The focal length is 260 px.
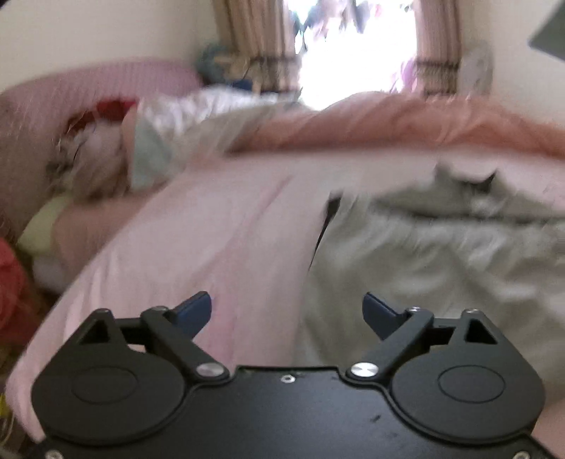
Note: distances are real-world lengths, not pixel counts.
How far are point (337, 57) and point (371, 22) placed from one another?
26.55 inches

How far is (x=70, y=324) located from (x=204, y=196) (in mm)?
359

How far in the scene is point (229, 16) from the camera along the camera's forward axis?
6.722 feet

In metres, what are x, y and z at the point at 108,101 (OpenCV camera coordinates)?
(-0.677, -0.498, 0.734)

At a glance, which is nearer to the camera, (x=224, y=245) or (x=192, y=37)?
(x=224, y=245)

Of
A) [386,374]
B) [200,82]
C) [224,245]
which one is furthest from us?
[200,82]

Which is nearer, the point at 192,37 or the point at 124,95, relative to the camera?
the point at 124,95

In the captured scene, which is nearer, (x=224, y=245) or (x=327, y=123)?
(x=224, y=245)

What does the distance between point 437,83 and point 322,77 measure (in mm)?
1358

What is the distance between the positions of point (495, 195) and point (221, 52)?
275.2 centimetres

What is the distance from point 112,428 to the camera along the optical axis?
0.111 ft

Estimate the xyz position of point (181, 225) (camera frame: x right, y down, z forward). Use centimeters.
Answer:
(-18.4, -1.4, 43.0)

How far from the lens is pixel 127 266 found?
0.335 meters

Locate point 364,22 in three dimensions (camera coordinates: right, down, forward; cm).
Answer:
(92.3, -257.5, 237.7)

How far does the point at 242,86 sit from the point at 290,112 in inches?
64.35

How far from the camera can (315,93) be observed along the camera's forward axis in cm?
259.6

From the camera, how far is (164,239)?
1.291 feet

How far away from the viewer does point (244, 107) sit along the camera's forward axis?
768 millimetres

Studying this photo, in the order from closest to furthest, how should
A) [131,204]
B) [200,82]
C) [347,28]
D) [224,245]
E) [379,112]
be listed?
[224,245] → [131,204] → [379,112] → [200,82] → [347,28]

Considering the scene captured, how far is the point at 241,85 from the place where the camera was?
2.106 m

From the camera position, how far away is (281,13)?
187.4 cm

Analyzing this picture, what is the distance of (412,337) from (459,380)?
2.6 centimetres

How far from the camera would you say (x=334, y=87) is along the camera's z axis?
275.4 centimetres
